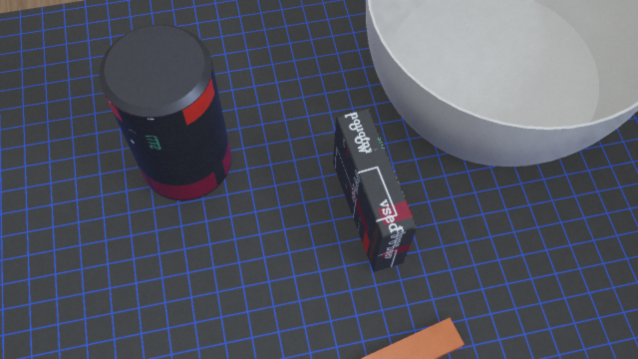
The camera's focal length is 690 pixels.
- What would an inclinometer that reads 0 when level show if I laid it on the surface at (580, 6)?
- about 67 degrees
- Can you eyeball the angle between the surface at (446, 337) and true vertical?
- about 90 degrees
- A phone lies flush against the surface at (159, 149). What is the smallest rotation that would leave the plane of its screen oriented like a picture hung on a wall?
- about 0 degrees
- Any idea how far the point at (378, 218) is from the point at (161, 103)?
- about 14.5 centimeters
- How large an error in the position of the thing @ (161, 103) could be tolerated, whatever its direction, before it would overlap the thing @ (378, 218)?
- about 7.5 centimeters
